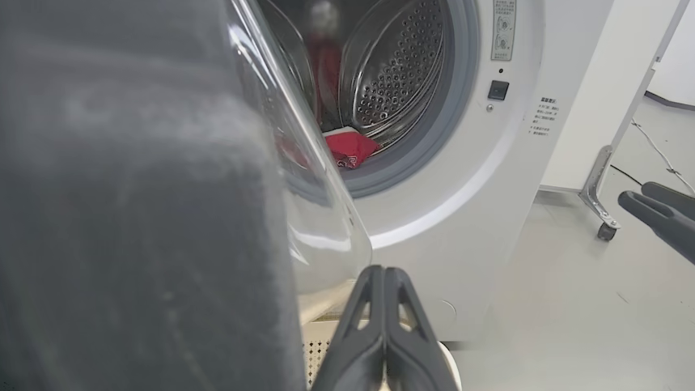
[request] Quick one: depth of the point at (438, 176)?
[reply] The point at (438, 176) sits about 49.7 cm away.
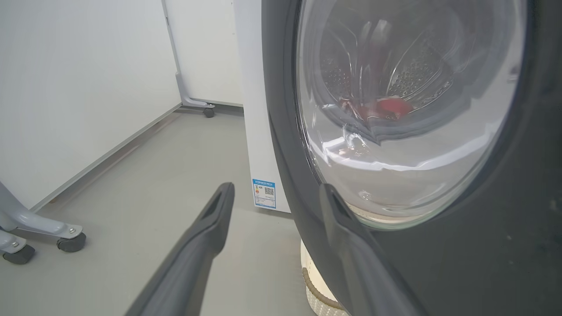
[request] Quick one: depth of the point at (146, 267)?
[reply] The point at (146, 267) sits about 43.3 cm away.
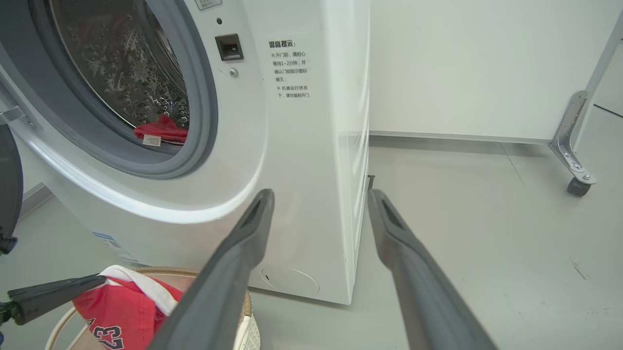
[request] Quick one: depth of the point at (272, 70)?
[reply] The point at (272, 70) sits about 19.8 cm away.
